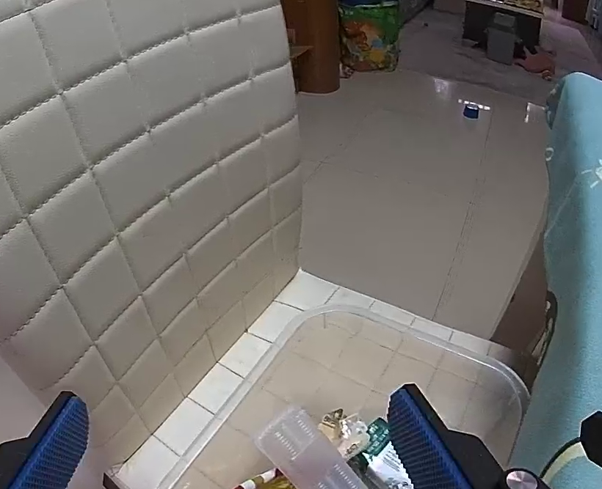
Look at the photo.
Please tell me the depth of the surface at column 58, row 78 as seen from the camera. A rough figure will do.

26 centimeters

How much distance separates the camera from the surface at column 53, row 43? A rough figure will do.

25 centimeters

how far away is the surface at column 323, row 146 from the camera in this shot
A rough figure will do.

183 centimeters

